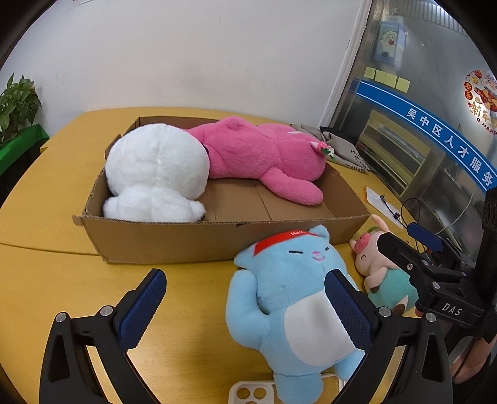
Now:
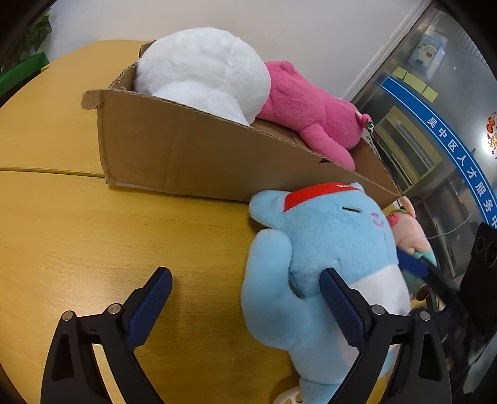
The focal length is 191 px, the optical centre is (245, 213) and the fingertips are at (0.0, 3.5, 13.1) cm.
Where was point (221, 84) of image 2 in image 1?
[157, 182]
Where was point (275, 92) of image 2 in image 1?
[225, 153]
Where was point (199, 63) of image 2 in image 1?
[137, 170]
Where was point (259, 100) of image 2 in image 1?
[194, 179]
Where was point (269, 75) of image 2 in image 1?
[202, 150]
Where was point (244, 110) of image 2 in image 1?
[183, 192]
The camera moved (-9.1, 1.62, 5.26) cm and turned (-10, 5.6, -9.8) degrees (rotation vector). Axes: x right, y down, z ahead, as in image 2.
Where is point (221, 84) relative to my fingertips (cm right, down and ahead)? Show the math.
Same point in image 1: (157, 182)
Lens distortion: too large to triangulate
Depth by eye ≈ 12.6 cm
Right of the camera ≈ -1.9 cm
Down from the camera ≈ -10.2 cm
Offset = (right, down, depth) - fingertips = (-1.9, -10.2, 12.6) - (0.0, 3.5, 13.1) = (-1.9, -13.7, -0.5) cm
Between the fingers? no
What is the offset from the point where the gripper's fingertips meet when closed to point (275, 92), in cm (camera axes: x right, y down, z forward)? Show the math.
Same point in image 1: (225, 153)
Lens distortion: too large to triangulate
Depth by eye ≈ 26.2 cm
Right of the camera ≈ 4.8 cm
Down from the camera ≈ -19.5 cm
Offset = (right, down, depth) - fingertips = (4.8, -19.5, 26.2) - (0.0, 3.5, 13.1) = (4.8, -23.0, 13.1) cm
Between the fingers? no
